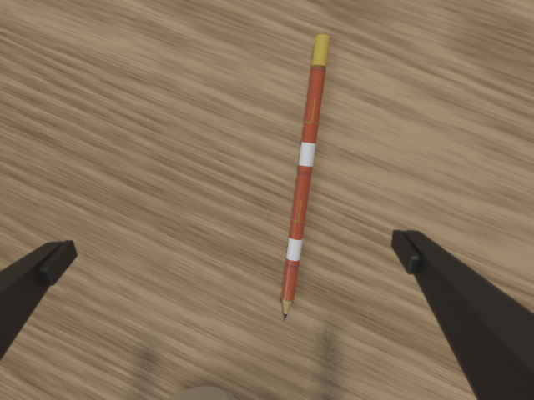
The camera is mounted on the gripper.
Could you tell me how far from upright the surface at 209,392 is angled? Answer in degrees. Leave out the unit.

0

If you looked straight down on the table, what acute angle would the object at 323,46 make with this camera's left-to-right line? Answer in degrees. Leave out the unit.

83

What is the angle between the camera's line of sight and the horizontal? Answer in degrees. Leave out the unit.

75

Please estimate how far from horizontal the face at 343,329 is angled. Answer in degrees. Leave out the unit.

0

